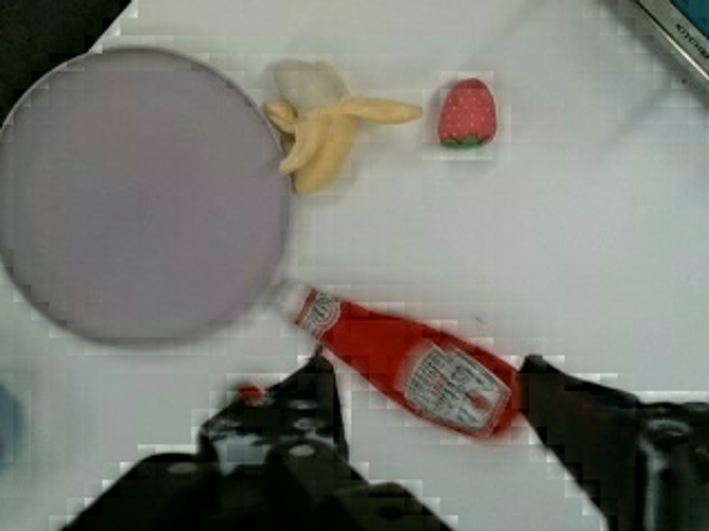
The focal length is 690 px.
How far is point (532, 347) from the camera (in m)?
0.595
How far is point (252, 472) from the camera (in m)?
0.111
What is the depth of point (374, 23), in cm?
58.0
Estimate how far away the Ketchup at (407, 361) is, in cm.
56.0
